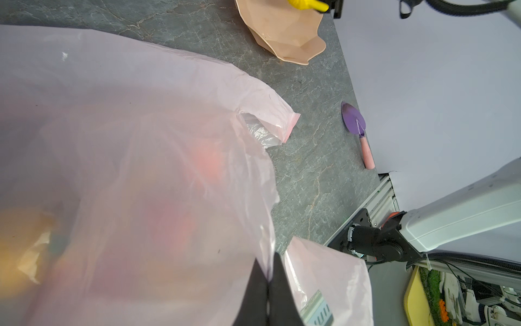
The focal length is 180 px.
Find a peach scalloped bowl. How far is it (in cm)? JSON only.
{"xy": [283, 27], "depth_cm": 41.9}
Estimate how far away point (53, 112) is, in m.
0.197
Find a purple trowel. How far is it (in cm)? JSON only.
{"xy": [351, 116], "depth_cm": 54.8}
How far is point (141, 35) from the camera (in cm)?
26.2
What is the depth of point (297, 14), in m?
0.422
